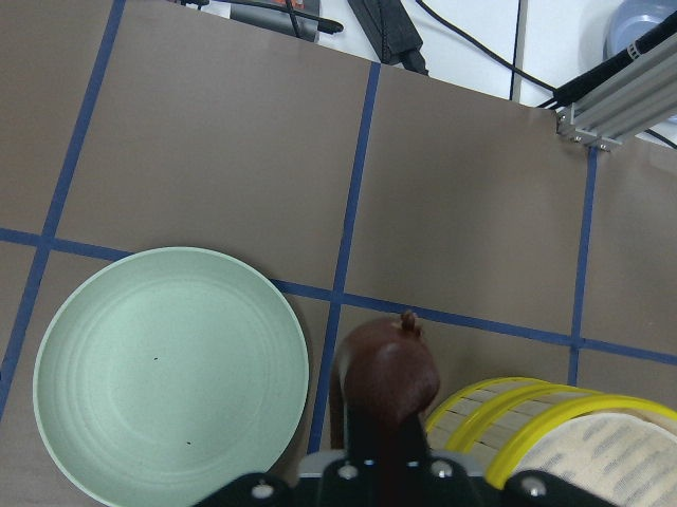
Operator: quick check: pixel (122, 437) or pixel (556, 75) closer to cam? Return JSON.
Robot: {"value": "pixel (122, 437)"}
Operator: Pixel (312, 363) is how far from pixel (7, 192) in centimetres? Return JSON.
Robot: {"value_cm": 28.3}
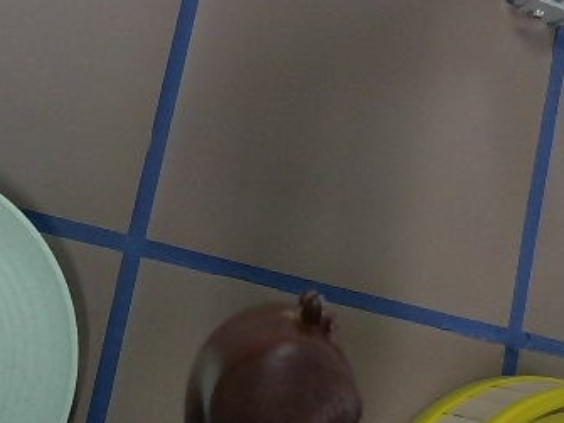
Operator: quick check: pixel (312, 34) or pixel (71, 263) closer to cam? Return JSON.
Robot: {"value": "pixel (71, 263)"}
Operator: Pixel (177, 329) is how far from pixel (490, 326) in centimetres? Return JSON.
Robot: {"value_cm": 19.9}
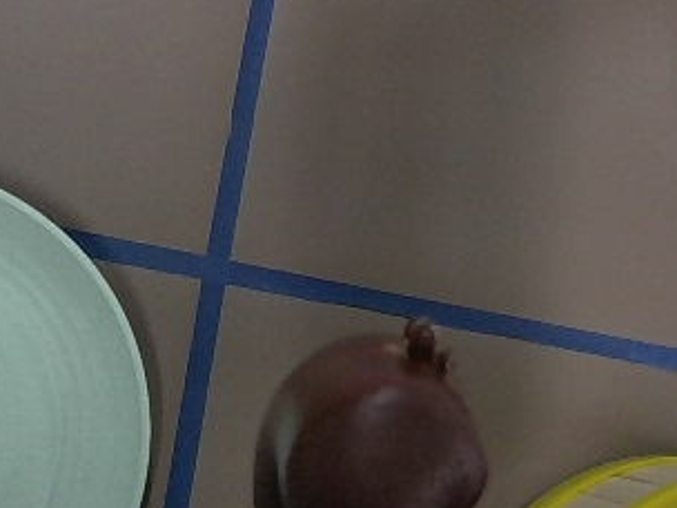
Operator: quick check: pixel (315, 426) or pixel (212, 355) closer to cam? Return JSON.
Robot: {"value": "pixel (315, 426)"}
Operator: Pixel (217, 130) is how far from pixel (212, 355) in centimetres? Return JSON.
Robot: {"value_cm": 9.3}
